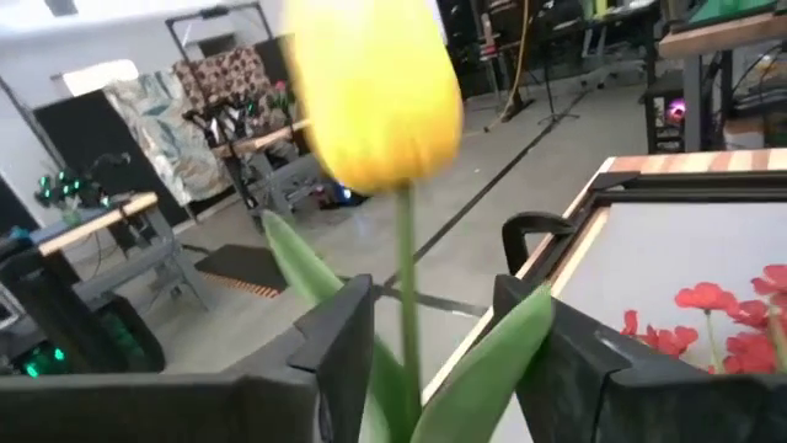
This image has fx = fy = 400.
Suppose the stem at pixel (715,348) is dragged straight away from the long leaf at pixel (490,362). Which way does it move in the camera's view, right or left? Right.
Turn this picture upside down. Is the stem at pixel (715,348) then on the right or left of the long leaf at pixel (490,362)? Left.
